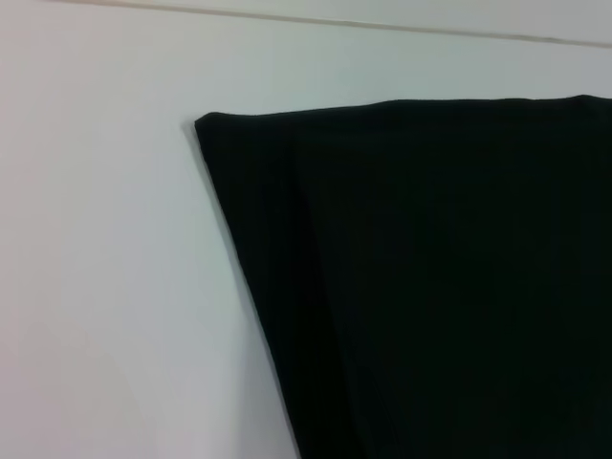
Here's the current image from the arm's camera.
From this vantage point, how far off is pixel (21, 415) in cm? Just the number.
18.3
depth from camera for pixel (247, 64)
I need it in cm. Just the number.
29.8
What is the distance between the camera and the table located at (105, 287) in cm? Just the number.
21.3
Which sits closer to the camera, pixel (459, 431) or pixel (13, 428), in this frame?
pixel (13, 428)
